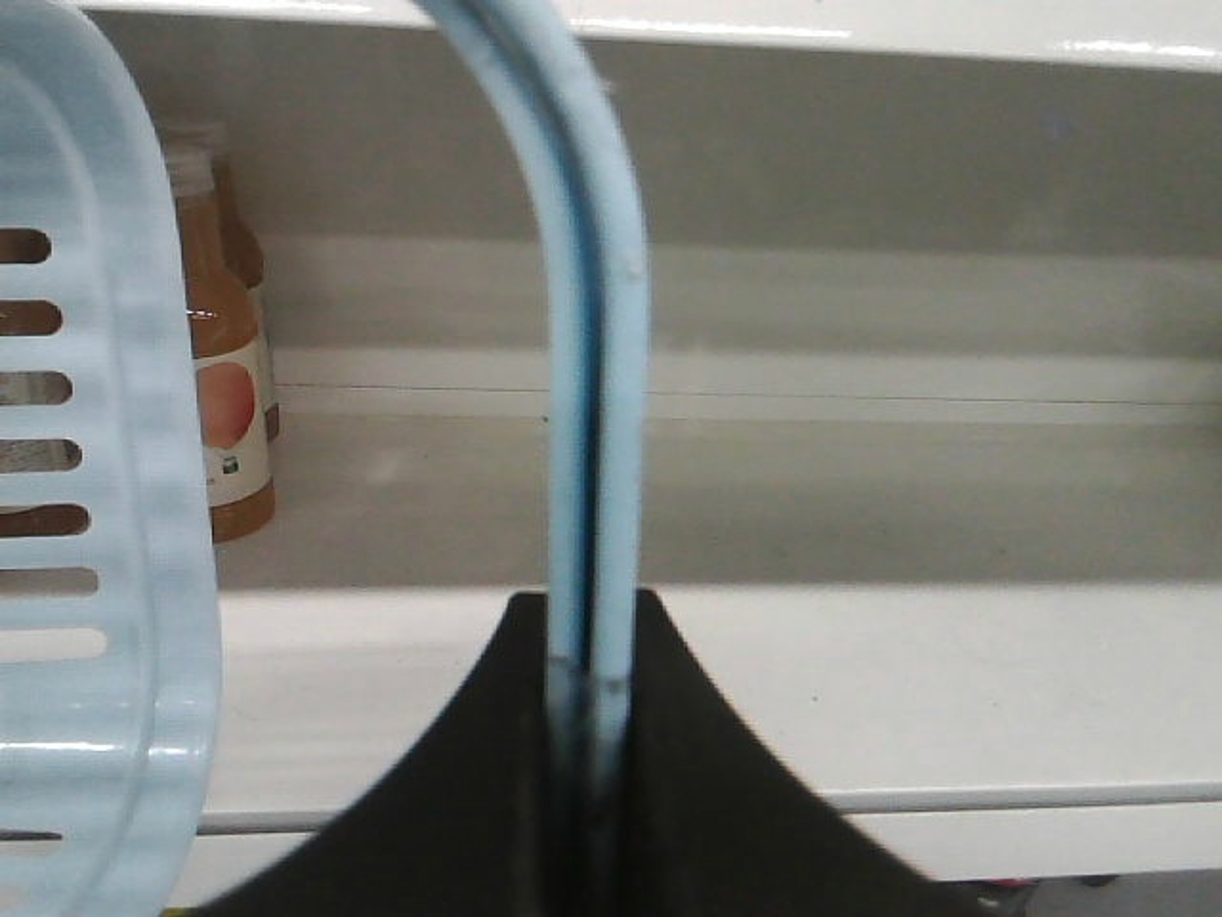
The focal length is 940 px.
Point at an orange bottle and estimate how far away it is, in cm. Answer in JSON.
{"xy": [218, 300], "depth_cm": 51.2}
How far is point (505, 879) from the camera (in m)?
0.061
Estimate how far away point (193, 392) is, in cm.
21.7
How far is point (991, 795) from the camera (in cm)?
38.5
